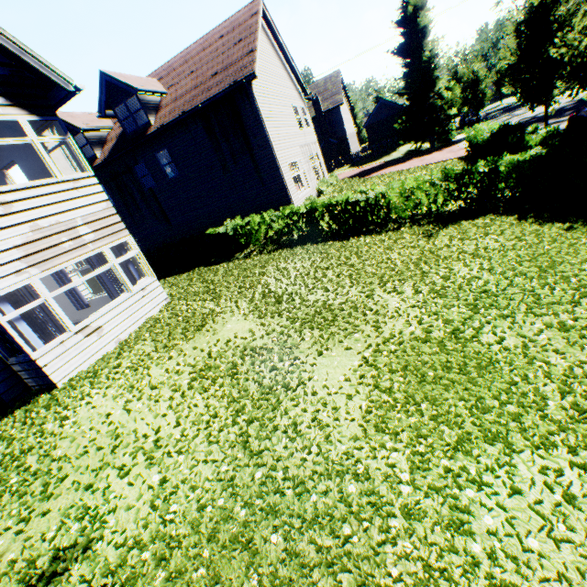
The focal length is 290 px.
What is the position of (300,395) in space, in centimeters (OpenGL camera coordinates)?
(11, -166, -475)

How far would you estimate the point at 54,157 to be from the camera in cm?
888

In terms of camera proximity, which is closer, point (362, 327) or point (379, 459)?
point (379, 459)

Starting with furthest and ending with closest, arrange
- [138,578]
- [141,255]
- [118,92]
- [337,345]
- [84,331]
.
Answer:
[118,92]
[141,255]
[84,331]
[337,345]
[138,578]

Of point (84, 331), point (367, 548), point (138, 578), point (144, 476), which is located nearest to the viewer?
point (367, 548)

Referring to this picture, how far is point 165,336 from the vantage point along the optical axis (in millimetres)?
8219

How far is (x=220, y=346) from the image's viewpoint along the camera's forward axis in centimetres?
687

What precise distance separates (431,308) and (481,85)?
36547 millimetres

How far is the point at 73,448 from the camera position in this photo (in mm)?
5180

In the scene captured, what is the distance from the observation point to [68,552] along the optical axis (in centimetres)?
354

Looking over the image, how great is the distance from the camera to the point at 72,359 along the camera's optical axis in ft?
24.0

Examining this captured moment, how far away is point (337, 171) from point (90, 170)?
3395 centimetres

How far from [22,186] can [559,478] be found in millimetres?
10969

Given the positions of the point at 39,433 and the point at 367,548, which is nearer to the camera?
the point at 367,548

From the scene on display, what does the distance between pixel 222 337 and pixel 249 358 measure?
4.50 feet

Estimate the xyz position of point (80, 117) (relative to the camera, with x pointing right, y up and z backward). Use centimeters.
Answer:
(-1359, 1119, -1870)

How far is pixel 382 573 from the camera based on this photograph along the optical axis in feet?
8.59

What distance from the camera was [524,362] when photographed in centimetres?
425

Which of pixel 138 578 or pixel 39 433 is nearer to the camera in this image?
pixel 138 578

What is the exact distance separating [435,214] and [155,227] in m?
17.3

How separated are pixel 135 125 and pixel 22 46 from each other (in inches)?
494

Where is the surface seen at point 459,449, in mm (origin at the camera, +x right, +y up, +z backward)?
(1951, -1833, -3439)

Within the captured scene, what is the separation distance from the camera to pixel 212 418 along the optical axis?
4855mm
